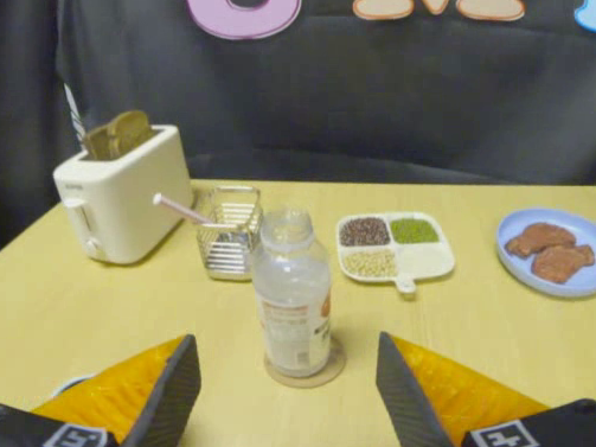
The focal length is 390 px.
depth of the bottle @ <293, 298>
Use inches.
The bottle @ <293, 298> sits 10.8 inches from the camera.
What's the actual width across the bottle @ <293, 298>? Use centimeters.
The bottle @ <293, 298> is roughly 5.6 centimeters across.
